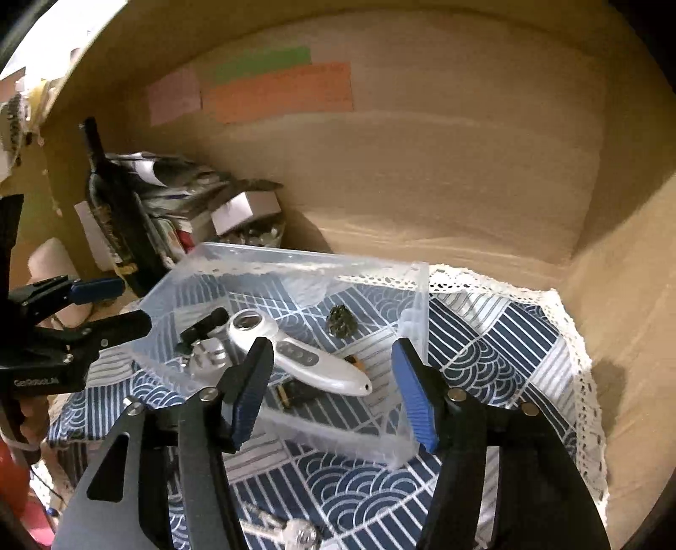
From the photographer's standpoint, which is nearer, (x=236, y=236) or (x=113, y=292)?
(x=113, y=292)

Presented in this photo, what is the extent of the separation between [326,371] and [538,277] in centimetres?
32.1

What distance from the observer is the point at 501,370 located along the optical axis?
0.200 meters

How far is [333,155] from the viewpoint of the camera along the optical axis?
0.990ft

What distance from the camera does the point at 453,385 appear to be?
20.4cm

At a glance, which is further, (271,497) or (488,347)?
(488,347)

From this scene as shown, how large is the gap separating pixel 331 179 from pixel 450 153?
156 millimetres

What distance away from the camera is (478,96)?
19.4 centimetres

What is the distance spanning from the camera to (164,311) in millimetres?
237

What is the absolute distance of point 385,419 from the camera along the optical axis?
189 mm

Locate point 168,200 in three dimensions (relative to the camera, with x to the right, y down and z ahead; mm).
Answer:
(-221, -108, 292)

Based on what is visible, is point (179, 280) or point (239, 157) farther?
point (239, 157)

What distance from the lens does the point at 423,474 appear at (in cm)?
14.7

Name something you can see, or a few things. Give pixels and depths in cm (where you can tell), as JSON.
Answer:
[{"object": "blue patterned cloth", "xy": [499, 347], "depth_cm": 22.8}, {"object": "clear plastic box", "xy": [416, 296]}, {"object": "small dark block", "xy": [295, 393], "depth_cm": 20.4}, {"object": "white handheld magnifier", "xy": [295, 351], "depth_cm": 21.3}, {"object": "black mini microphone", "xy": [202, 323], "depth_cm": 24.9}, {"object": "dark wine bottle", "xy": [118, 211], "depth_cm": 25.9}]

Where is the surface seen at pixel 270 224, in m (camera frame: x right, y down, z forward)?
(-0.087, -0.079, 0.355)

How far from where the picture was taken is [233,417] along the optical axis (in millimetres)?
68

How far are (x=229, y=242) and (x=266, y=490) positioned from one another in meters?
0.294

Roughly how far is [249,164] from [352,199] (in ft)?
0.541
